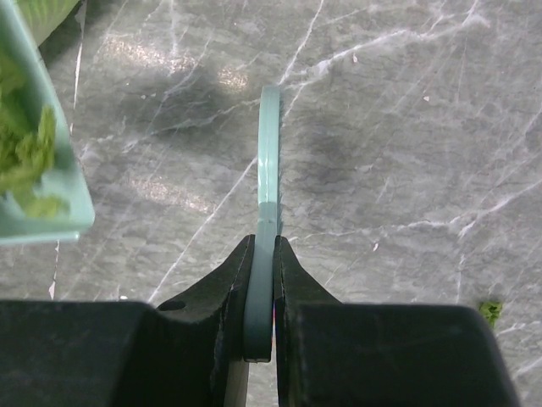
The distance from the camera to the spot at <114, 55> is 0.320 m.
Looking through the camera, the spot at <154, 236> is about 0.363 m away.
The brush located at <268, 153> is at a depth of 0.163 m.
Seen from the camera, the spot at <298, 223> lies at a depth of 0.349 m.
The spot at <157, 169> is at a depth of 0.345 m.
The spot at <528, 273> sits 0.346 m from the camera.
